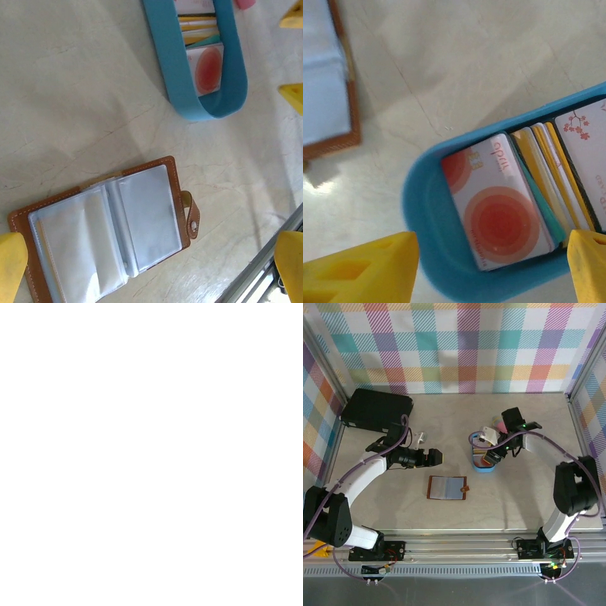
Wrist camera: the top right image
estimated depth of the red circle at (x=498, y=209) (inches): 7
